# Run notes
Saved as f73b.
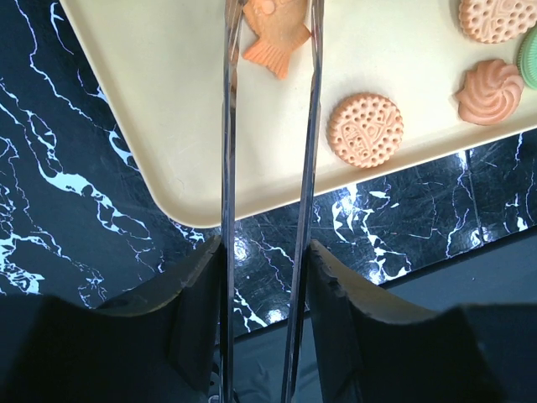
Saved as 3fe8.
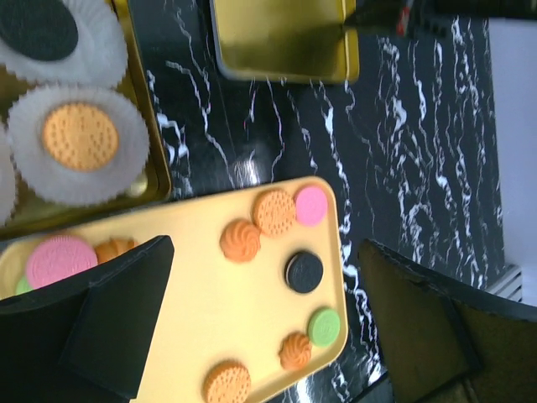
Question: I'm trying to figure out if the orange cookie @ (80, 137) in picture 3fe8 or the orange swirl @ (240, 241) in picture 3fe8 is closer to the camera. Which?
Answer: The orange cookie is closer to the camera.

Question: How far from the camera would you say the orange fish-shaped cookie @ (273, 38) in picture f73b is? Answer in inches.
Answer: It's about 7.5 inches away.

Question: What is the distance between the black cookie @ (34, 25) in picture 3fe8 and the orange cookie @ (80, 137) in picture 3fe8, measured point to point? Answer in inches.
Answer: approx 3.0 inches

